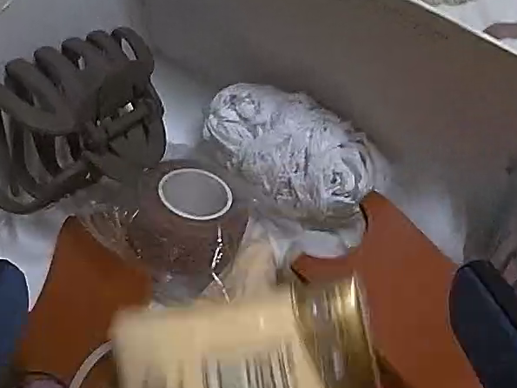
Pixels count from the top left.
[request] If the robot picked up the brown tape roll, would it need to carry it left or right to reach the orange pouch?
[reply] right
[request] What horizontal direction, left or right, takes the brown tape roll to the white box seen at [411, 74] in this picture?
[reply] right
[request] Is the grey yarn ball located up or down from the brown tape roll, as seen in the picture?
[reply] up
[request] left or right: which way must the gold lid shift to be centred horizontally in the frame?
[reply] left
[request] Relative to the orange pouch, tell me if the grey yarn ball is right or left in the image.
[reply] left
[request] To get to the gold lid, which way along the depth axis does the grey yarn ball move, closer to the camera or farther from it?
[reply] closer
